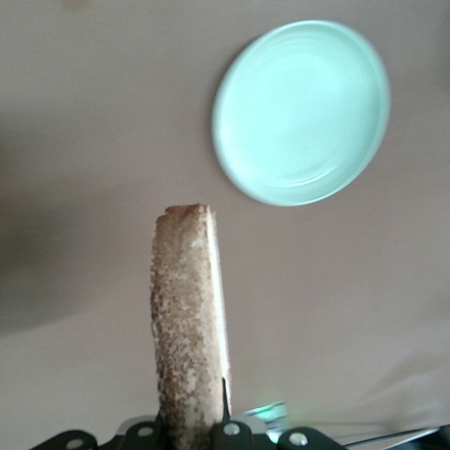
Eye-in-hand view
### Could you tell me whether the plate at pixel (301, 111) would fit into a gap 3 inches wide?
No.

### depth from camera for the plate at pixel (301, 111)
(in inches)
17.7

